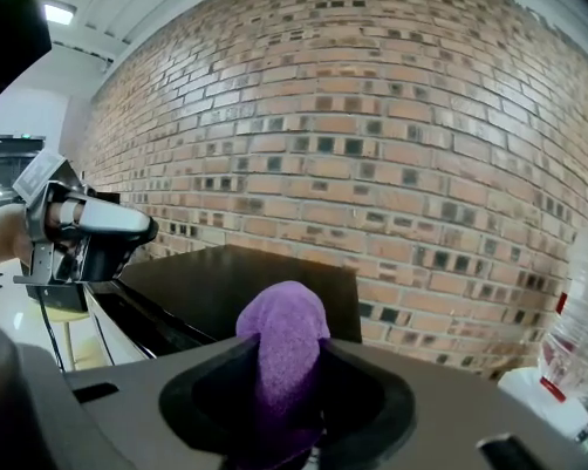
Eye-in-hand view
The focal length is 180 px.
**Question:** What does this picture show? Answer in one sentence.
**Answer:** It shows a gripper with a purple fuzzy item between its fingers, in a room with a brick wall.

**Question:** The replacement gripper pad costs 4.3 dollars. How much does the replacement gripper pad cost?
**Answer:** The replacement gripper pad costs 4.3 dollars.

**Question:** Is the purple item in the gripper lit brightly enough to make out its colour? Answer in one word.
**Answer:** Yes

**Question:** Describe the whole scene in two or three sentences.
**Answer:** A fuzzy purple item is held between dark gripper fingers in front of a grey surface. Behind it are a large dark panel-like object and a brick wall with scattered dark bricks. On the left, a hand holds a handheld device, and on the right there is a clear plastic container with red parts.

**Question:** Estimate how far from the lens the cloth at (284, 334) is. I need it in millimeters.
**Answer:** Estimated at 89mm.

